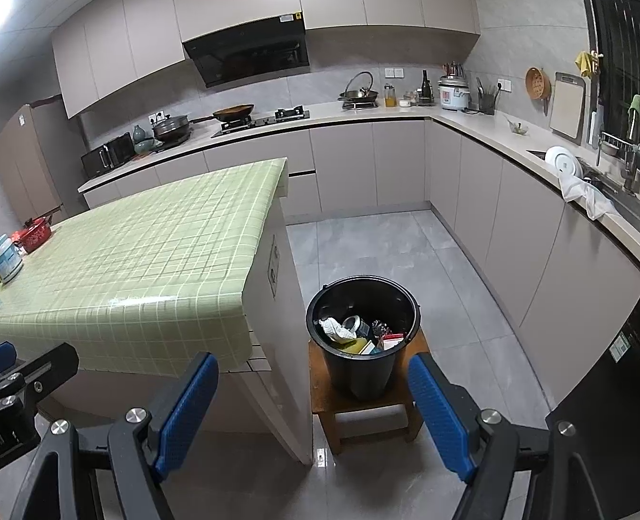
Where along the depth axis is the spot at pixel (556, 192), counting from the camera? 0.78 meters.
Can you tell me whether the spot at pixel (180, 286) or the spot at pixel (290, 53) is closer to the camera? The spot at pixel (180, 286).
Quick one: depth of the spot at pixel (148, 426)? 0.07 meters.
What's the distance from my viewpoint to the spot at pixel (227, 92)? 2.11 meters.
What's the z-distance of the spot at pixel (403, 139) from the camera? 1.91 meters.
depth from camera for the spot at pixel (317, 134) 1.88 meters.
